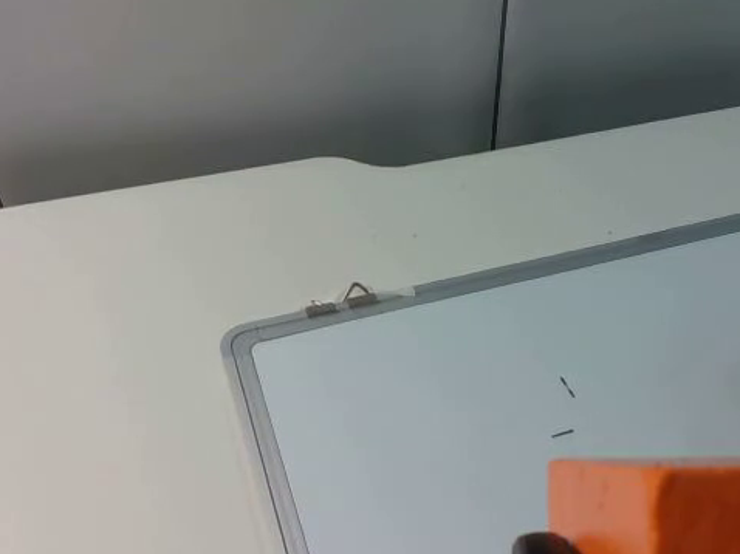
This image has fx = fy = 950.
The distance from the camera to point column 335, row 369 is 56.4 cm.
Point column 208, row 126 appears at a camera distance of 75.3 cm.
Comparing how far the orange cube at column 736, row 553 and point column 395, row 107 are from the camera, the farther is point column 395, row 107.
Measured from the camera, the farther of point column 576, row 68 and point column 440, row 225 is point column 576, row 68.
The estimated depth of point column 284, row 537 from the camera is 48.0 cm.
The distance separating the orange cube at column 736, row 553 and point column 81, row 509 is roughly 46.2 cm.
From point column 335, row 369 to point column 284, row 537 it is 11.7 cm.
